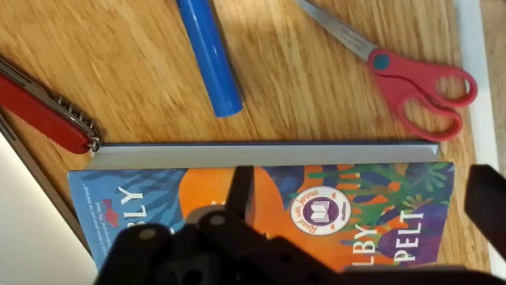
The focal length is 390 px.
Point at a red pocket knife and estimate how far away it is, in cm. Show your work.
Location: (41, 107)
Edge pixels: (16, 114), (37, 83)
Size in pixels = sqrt((37 - 16)**2 + (114 - 83)**2) = 37 px
Real size ~ 2.2 cm
Distance = focal length * real size / size in pixels = 390 * 2.2 / 37 = 23.2 cm
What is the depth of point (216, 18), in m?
0.232
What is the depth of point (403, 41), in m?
0.236
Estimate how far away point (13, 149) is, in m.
0.257
